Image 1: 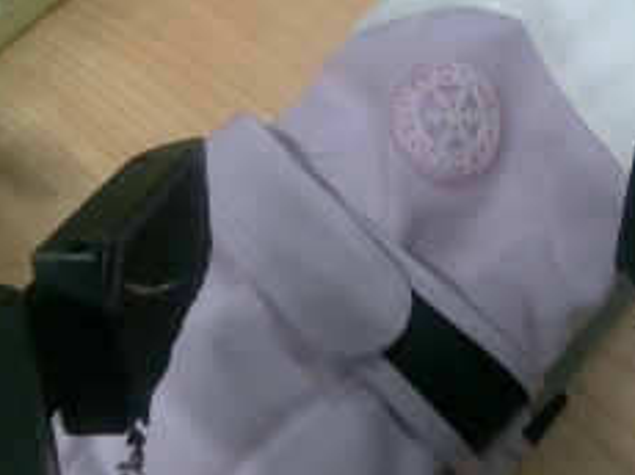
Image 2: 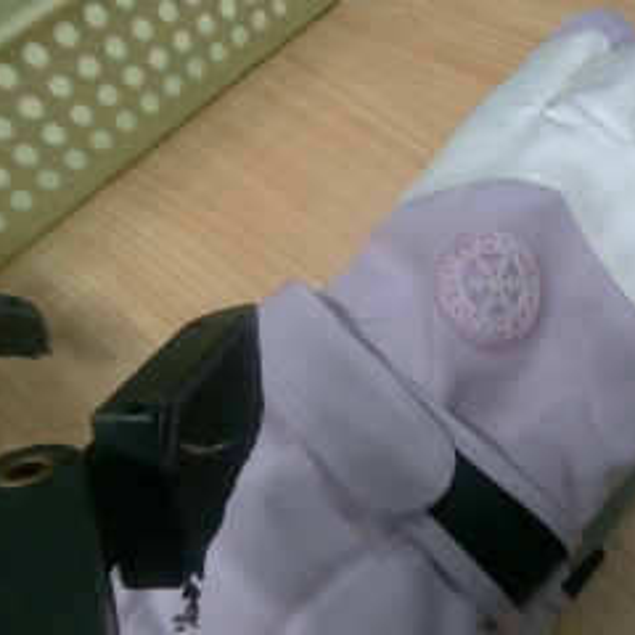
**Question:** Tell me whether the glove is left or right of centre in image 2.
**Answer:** Right.

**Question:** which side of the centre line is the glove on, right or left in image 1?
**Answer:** Right.

